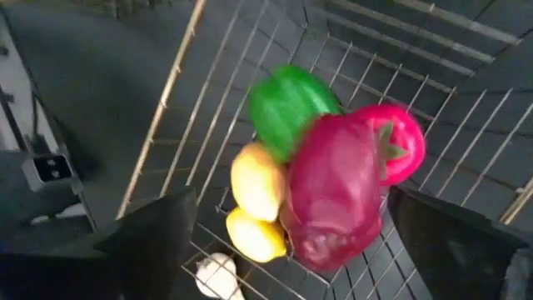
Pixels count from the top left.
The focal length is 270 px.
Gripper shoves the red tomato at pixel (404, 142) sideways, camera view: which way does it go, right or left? Right.
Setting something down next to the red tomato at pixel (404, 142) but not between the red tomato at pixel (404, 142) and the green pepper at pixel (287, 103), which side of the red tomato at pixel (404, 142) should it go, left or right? Right.
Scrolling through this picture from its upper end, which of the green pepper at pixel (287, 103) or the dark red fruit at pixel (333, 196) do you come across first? The green pepper.
